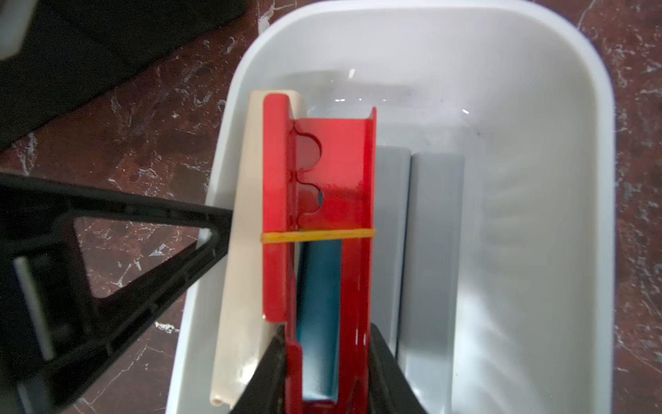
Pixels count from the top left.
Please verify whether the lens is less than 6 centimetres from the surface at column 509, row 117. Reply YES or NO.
NO

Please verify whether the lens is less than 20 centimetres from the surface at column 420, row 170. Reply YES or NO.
YES

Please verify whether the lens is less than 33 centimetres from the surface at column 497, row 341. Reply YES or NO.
YES

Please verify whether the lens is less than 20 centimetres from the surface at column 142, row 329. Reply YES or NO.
YES

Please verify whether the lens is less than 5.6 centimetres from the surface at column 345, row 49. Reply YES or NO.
NO

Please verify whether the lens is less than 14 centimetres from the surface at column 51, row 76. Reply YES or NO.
NO

